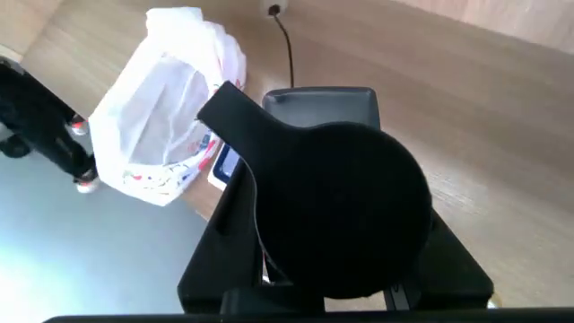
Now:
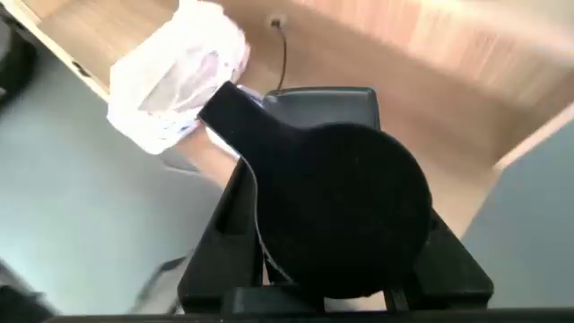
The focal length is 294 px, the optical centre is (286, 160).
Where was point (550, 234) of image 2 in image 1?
out of view
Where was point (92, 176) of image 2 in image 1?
hidden
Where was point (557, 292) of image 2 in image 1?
out of view
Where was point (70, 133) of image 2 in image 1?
hidden
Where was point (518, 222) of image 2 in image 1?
out of view
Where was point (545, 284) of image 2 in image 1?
out of view
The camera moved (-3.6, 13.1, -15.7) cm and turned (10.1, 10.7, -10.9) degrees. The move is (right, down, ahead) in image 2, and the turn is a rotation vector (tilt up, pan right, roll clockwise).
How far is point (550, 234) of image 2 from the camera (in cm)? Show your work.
Same point in image 1: out of view, so can't triangulate
Depth ≈ 116.8 cm
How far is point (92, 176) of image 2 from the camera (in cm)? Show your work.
Same point in image 1: hidden, so can't triangulate
Depth ≈ 143.9 cm
